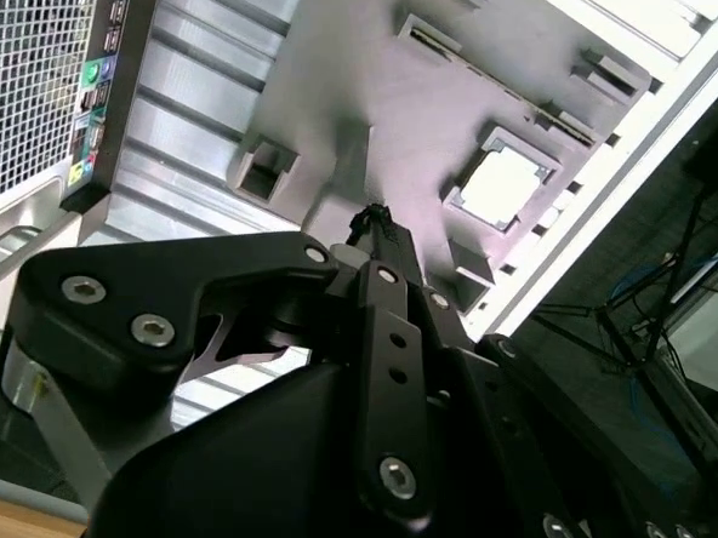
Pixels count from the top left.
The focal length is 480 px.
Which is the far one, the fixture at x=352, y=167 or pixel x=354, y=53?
Pixel x=354, y=53 lies farther out.
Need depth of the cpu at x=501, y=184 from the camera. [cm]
Somewhere near 33.2 centimeters.
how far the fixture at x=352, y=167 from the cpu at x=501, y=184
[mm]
~128 millimeters
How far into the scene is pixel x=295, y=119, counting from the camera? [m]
0.329 meters.
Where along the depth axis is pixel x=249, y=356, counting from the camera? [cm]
11.2 centimeters, roughly.
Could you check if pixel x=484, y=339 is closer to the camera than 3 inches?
nope
